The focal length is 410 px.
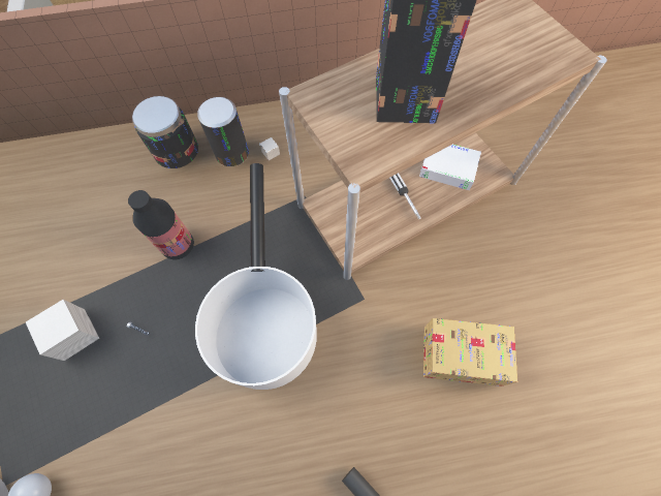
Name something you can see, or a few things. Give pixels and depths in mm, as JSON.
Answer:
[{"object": "jar", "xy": [165, 131], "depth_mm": 711}, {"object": "block", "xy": [62, 331], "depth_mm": 617}, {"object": "can", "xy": [223, 130], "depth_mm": 705}]

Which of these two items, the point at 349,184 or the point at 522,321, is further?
the point at 522,321

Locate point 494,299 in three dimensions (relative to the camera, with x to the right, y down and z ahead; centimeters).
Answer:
(27.4, 8.6, 69.2)

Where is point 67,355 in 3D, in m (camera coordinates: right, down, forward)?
(-0.415, 0.170, 0.653)

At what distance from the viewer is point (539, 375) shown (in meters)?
0.643

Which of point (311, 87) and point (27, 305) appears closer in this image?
point (311, 87)

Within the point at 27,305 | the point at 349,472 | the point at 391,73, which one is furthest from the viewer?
the point at 27,305

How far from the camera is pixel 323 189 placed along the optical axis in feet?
2.493

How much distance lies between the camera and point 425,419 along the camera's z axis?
2.033 feet

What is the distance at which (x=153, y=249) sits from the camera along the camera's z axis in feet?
2.411

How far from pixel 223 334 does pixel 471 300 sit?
0.413 meters

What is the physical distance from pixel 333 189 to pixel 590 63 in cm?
42.0

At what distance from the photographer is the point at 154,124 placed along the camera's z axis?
0.709m

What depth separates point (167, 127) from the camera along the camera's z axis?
708 mm

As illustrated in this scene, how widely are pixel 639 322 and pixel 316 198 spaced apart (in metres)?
0.575

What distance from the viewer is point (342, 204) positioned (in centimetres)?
74.7

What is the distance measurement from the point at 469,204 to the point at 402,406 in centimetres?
37.0

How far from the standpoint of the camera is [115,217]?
0.761 metres
